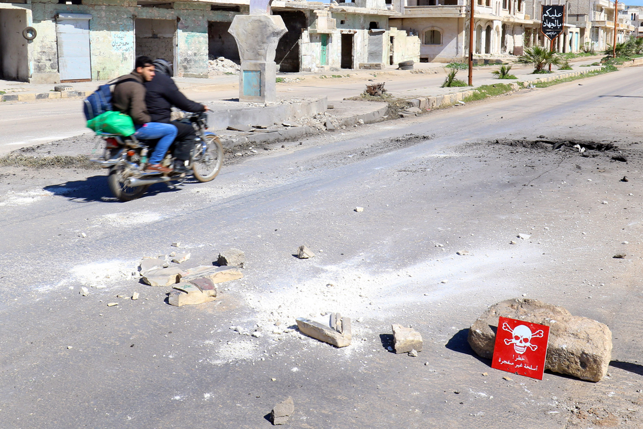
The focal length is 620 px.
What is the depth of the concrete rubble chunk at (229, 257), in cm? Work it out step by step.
Edge pixels: (217, 258), (245, 258)
Actual size: about 22.6 cm
Apparent size = 245 - 217 = 28 px
Depth = focal length * actual size / apparent size = 620 * 22.6 / 28 = 500.4 cm
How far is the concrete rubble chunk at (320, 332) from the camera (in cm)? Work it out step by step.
Edge pixels: (298, 327), (350, 322)
Actual size: about 32.8 cm
Apparent size = sqrt((350 - 298)^2 + (327 - 322)^2) = 52 px
Depth = focal length * actual size / apparent size = 620 * 32.8 / 52 = 391.1 cm
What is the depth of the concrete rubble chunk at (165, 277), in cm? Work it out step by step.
Edge pixels: (142, 280), (188, 273)
Actual size: about 35.3 cm
Apparent size = sqrt((188 - 142)^2 + (280 - 273)^2) = 47 px
Depth = focal length * actual size / apparent size = 620 * 35.3 / 47 = 465.7 cm
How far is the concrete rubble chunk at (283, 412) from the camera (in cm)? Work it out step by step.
Edge pixels: (291, 397), (273, 424)
Actual size: about 15.7 cm
Apparent size = sqrt((291 - 273)^2 + (424 - 397)^2) = 32 px
Depth = focal length * actual size / apparent size = 620 * 15.7 / 32 = 304.2 cm
